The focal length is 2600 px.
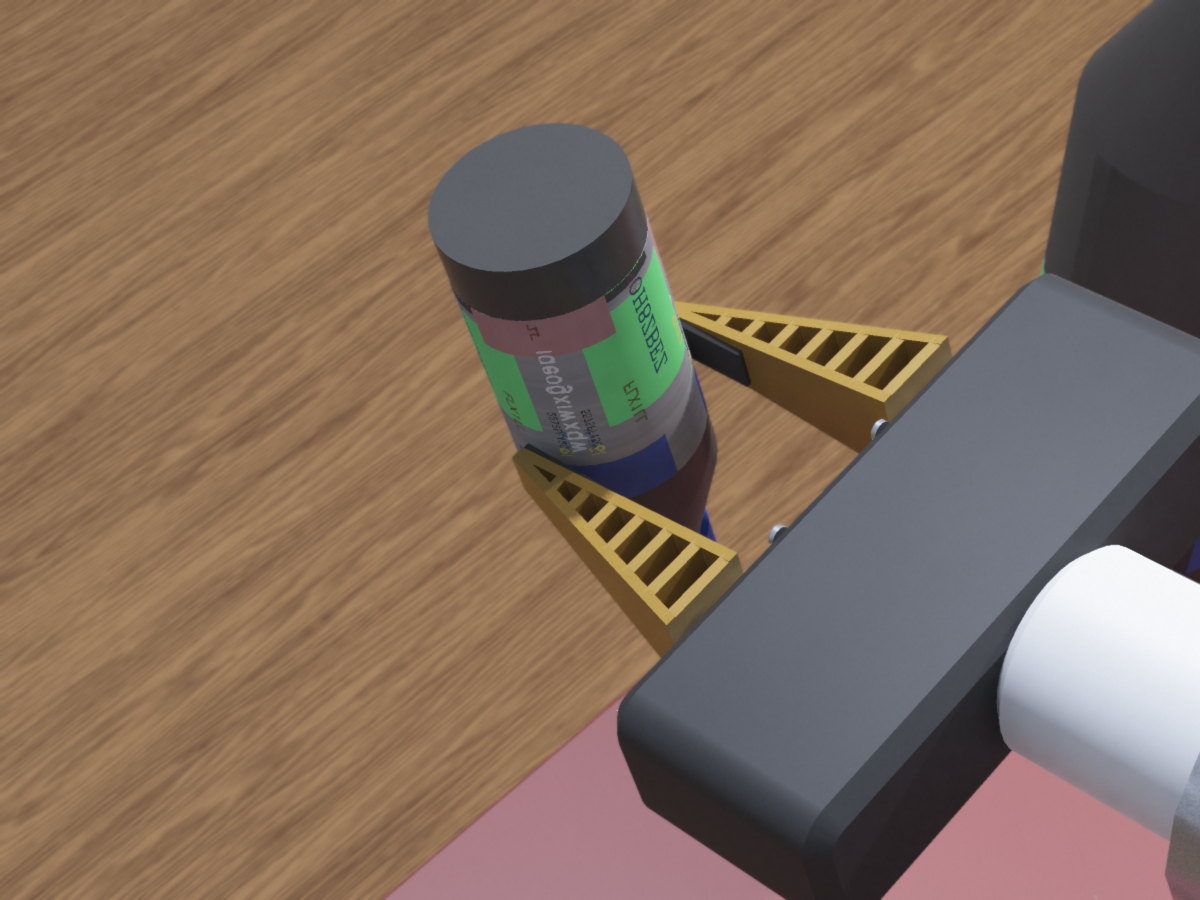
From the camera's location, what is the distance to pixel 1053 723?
50.2cm

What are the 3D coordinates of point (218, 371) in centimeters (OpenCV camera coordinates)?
(-30.0, -6.2, 204.3)

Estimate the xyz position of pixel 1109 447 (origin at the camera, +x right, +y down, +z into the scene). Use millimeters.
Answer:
(104, -1, 531)

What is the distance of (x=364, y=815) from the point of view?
179.0 centimetres

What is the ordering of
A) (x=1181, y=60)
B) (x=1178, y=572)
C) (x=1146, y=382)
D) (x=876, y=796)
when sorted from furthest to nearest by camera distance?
(x=1178, y=572) → (x=1181, y=60) → (x=1146, y=382) → (x=876, y=796)

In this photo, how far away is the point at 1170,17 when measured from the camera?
78.2cm

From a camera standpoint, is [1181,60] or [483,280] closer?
[483,280]

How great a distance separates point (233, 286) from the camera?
82.67 inches

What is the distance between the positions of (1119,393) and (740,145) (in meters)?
1.679

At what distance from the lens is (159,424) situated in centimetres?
200.9

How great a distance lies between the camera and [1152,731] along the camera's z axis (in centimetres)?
48.7

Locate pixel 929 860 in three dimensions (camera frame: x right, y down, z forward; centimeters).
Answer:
(11.6, 14.4, 91.2)

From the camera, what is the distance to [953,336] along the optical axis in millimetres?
2066

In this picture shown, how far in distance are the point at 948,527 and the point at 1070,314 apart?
0.203 feet

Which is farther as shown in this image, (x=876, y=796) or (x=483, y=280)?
(x=483, y=280)

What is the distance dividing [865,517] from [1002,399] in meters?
0.041

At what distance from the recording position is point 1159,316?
830mm

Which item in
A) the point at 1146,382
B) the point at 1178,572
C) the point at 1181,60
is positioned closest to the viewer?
the point at 1146,382

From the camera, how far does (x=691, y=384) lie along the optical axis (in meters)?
0.594

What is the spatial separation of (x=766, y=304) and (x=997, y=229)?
210 millimetres

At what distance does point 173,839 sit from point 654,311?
128.2 centimetres

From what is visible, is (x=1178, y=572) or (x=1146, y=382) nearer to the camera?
(x=1146, y=382)

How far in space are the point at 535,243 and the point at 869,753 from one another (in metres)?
0.130
